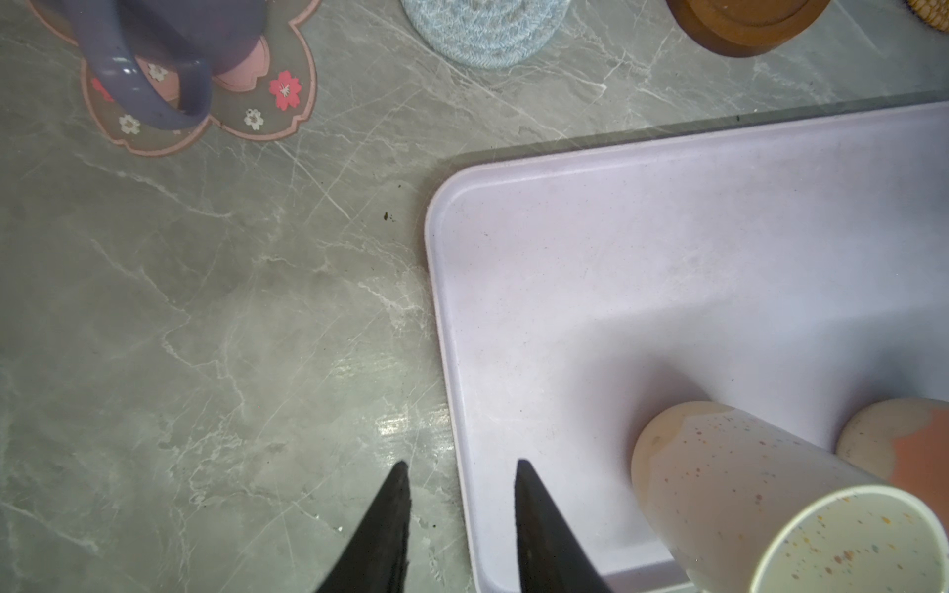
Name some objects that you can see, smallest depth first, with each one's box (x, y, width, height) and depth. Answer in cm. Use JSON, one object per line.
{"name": "white speckled cup", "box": [632, 402, 317, 191], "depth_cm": 14.2}
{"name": "purple mug", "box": [37, 0, 229, 130], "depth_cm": 15.1}
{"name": "flower-shaped coaster", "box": [28, 0, 292, 156], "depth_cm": 18.4}
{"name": "light blue woven coaster", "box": [401, 0, 169, 69], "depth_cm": 18.6}
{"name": "white tray", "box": [426, 103, 523, 490], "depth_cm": 21.8}

